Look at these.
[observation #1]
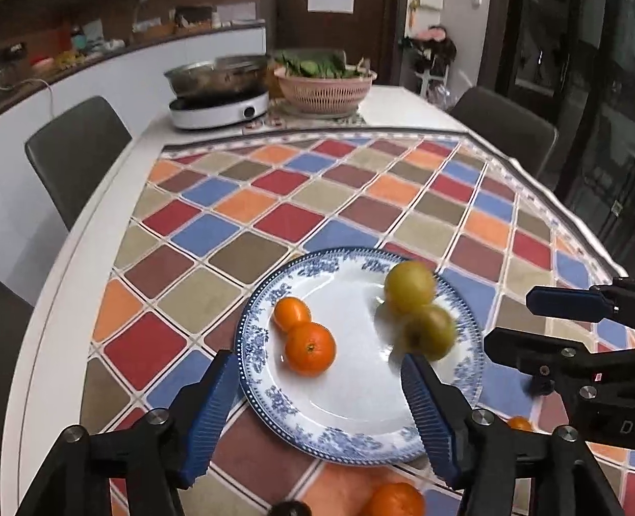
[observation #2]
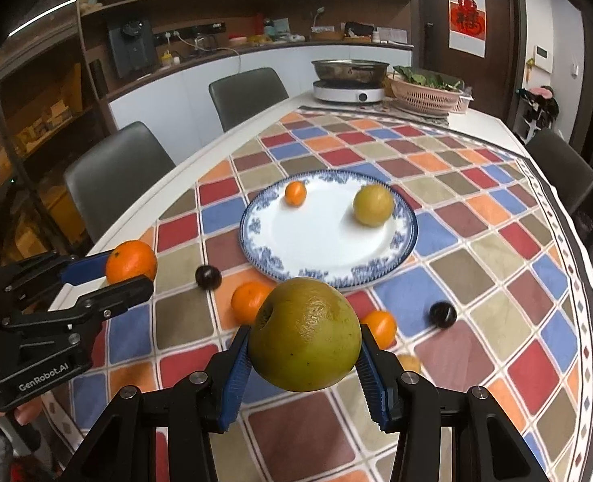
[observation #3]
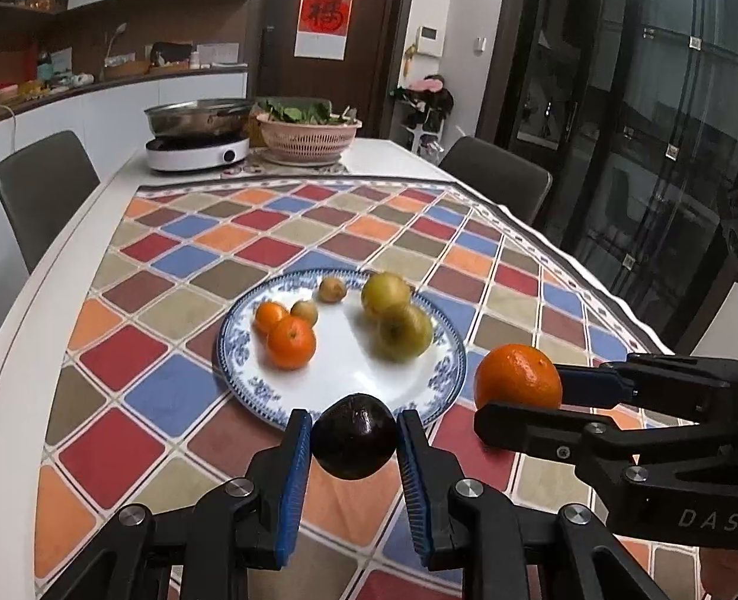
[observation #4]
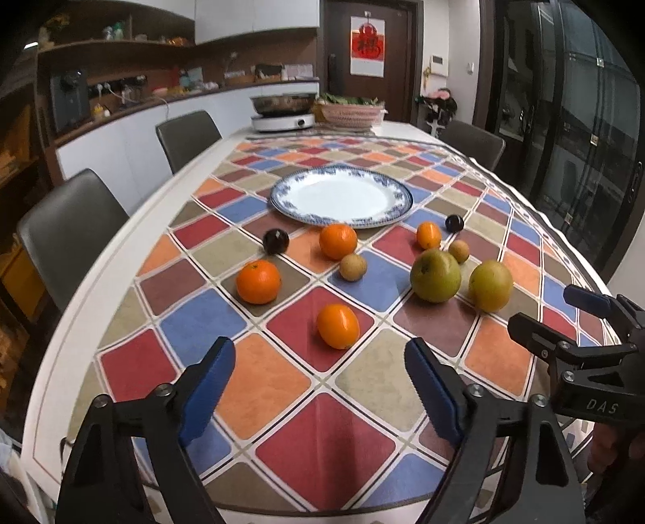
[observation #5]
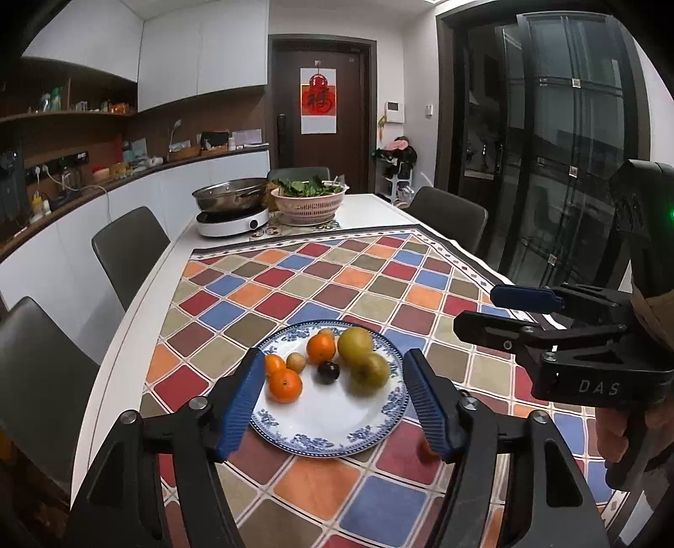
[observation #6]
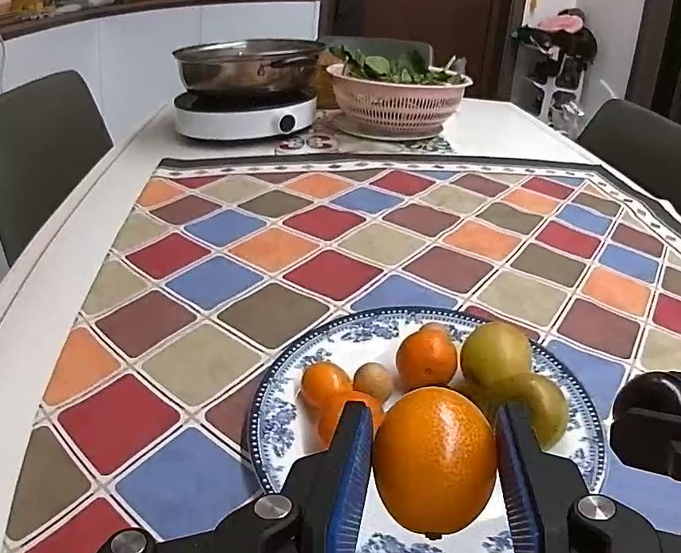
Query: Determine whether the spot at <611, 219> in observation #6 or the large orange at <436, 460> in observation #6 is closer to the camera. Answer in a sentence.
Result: That would be the large orange at <436, 460> in observation #6.
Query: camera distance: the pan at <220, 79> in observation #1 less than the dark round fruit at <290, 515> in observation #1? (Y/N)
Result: N
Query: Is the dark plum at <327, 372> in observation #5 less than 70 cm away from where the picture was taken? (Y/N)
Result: Y
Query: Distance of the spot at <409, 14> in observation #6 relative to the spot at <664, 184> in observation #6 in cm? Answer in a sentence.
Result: They're about 183.8 cm apart.
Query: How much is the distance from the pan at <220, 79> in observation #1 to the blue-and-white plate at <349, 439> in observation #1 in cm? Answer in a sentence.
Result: They're about 67.2 cm apart.
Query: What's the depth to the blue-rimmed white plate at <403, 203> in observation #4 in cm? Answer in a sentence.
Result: The camera is 34.0 cm from the blue-rimmed white plate at <403, 203> in observation #4.
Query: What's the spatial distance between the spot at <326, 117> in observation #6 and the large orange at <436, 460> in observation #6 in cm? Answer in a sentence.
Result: It's about 88.0 cm.
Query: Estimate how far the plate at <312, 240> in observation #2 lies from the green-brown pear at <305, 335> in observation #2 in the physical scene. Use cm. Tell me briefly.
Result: ~21.2 cm
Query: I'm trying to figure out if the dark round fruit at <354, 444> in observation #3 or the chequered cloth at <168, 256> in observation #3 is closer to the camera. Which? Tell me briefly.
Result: The dark round fruit.
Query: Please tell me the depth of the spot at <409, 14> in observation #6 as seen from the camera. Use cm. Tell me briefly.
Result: 213.3 cm or so.
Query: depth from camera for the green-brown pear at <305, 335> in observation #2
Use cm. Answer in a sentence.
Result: The depth is 8.1 cm.
